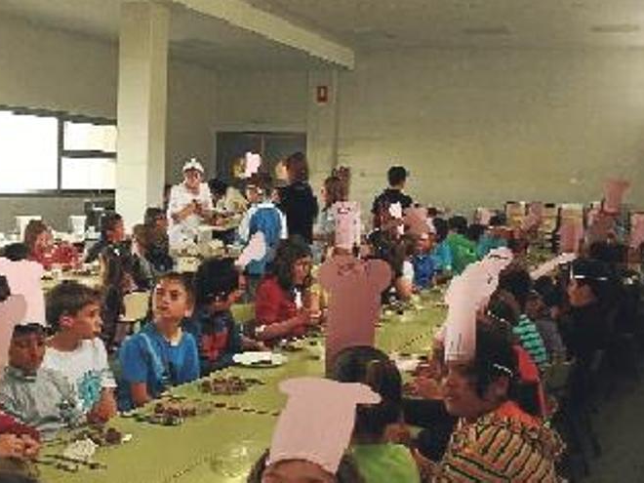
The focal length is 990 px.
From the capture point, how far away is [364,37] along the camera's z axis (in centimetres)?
1230

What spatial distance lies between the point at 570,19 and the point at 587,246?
347 centimetres

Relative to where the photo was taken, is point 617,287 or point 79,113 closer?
point 617,287

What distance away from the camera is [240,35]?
1082cm

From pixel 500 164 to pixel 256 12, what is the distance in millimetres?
4617

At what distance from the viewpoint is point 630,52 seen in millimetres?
12610

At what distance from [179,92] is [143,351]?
10593mm

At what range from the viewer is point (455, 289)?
3.12 metres

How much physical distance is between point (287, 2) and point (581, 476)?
612 centimetres

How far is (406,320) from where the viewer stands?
5.37 metres

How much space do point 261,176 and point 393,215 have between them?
5.22 ft

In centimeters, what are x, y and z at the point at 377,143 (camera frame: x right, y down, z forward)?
(77, -137, 1389)

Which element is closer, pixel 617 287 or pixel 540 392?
pixel 540 392

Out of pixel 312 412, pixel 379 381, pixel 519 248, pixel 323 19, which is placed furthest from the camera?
pixel 323 19

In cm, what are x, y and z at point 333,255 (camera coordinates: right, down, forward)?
(5, 6, 445)

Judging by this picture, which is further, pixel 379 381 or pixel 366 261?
pixel 366 261

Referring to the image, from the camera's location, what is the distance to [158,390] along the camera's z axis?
3.66 metres

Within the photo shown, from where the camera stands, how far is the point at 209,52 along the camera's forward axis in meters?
12.6

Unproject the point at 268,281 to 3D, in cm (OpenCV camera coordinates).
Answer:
(-27, 21, 509)

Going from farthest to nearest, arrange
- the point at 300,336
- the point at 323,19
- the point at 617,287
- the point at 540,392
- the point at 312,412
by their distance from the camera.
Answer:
the point at 323,19
the point at 617,287
the point at 300,336
the point at 540,392
the point at 312,412

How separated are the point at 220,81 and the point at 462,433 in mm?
12850

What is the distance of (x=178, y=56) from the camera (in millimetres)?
13342

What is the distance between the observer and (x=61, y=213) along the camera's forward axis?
1159cm
